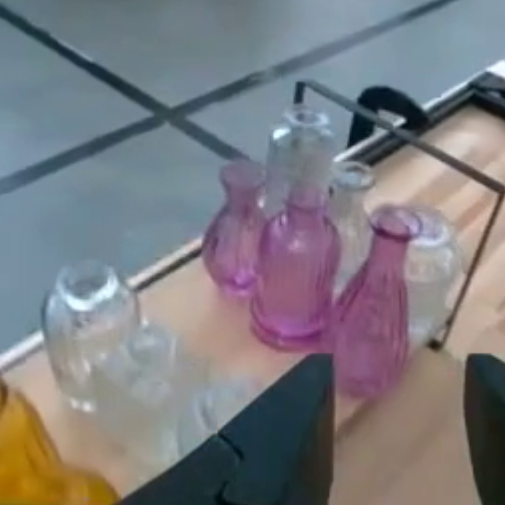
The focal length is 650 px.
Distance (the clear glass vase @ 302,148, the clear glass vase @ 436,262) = 13.6 cm
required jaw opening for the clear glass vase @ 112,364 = 10.8 cm
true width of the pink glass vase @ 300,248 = 5.5 cm
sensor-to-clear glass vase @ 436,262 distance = 47.5 cm
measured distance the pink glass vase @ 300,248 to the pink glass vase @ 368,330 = 7.4 cm
